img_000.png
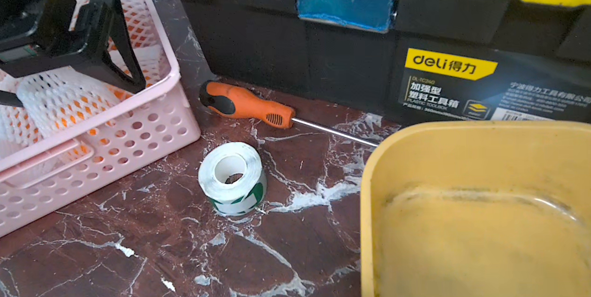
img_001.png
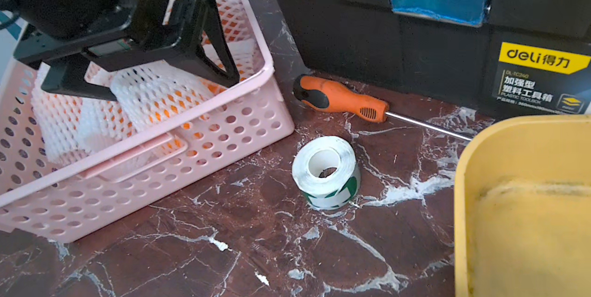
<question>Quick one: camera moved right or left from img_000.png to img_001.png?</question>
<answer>Left</answer>
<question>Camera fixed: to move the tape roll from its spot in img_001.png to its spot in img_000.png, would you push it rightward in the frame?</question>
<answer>No</answer>
